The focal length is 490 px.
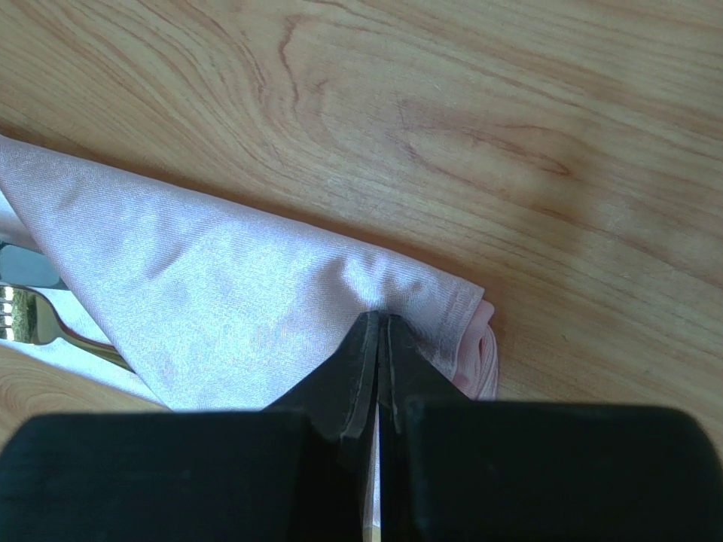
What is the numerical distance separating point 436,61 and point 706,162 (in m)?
0.072

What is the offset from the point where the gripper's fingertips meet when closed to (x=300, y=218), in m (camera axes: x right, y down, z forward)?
(-0.024, -0.033, 0.008)

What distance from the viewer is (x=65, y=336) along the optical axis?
199 millimetres

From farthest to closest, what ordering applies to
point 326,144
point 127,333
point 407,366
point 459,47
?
point 127,333 → point 326,144 → point 459,47 → point 407,366

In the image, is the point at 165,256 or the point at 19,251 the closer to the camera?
the point at 165,256

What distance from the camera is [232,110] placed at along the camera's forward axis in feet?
0.506

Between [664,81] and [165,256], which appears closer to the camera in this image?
[664,81]

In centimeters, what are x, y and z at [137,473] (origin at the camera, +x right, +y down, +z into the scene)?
(-1.5, 1.3, 3.2)

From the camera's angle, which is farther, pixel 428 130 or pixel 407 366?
pixel 428 130

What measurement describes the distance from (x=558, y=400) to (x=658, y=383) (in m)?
0.029

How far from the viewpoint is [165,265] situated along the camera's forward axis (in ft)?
0.532

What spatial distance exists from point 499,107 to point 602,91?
2.5cm

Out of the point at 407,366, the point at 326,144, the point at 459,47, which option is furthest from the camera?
the point at 326,144

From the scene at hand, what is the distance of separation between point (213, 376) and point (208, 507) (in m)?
0.144

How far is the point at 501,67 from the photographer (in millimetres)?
123

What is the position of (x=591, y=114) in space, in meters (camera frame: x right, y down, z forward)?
(0.058, -0.039, 0.119)

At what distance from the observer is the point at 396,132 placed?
138 mm

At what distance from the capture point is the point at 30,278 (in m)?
0.189

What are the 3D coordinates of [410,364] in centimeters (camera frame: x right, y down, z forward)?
(1.0, 2.0, 10.1)

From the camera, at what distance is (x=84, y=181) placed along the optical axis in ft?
0.543

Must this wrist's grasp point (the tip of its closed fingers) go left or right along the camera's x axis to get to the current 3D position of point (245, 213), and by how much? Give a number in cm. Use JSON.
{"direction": "left", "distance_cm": 4.1}

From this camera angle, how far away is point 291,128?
0.149 metres

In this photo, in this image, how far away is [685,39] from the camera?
0.108m

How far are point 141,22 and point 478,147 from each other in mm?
115

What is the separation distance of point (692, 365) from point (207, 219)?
148 mm

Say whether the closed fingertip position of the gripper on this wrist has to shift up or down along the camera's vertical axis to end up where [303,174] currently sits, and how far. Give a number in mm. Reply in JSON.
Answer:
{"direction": "up", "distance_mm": 47}

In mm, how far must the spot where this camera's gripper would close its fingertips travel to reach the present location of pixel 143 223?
83
